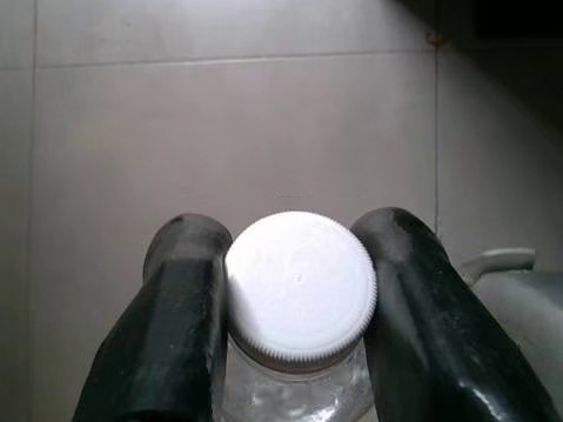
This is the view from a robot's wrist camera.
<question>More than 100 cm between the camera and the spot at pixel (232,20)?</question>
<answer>no</answer>
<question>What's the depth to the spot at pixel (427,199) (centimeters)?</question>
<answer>63.7 cm</answer>
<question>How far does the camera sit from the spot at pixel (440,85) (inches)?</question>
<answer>25.2 in</answer>
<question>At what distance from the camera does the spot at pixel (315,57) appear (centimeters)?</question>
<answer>65.6 cm</answer>
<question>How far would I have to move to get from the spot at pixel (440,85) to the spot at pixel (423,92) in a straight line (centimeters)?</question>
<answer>2.3 cm</answer>
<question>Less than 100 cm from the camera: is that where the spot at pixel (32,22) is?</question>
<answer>yes</answer>
